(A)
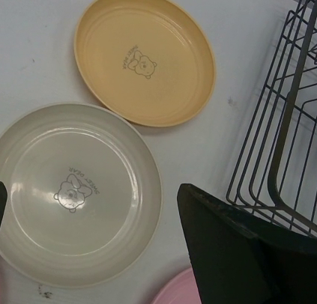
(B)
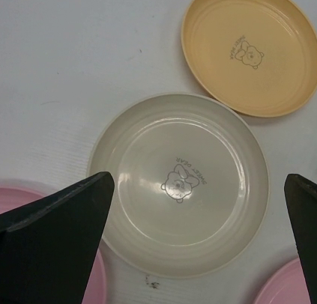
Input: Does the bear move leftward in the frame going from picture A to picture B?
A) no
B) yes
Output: A) no
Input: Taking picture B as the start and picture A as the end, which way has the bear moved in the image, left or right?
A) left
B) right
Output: A) left
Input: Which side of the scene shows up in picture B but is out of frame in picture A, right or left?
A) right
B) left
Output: B) left
